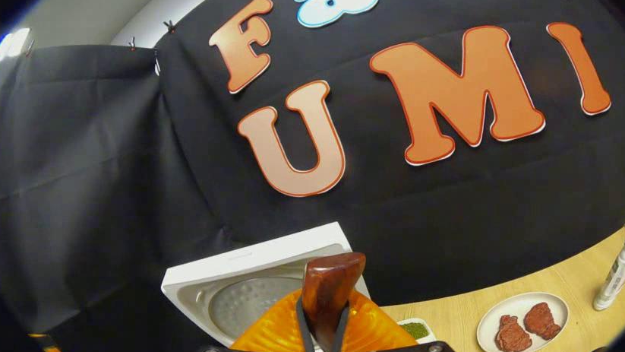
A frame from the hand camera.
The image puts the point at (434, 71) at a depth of 46.4 cm.
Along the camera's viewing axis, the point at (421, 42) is 45.6 cm out.
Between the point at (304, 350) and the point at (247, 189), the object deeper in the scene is the point at (247, 189).
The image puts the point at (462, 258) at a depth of 54.7 cm.
